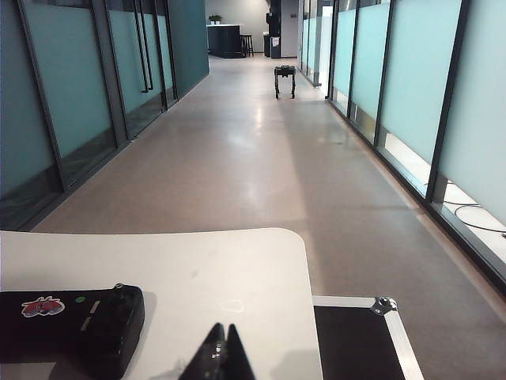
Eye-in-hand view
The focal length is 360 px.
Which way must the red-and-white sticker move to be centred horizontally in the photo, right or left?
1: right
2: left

1

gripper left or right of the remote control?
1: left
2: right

2

